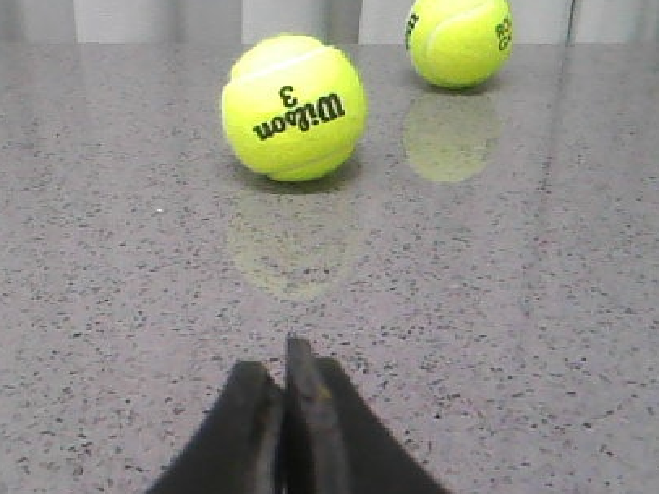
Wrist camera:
Edge to edge, the ball near 292,93 spans 7 centimeters.
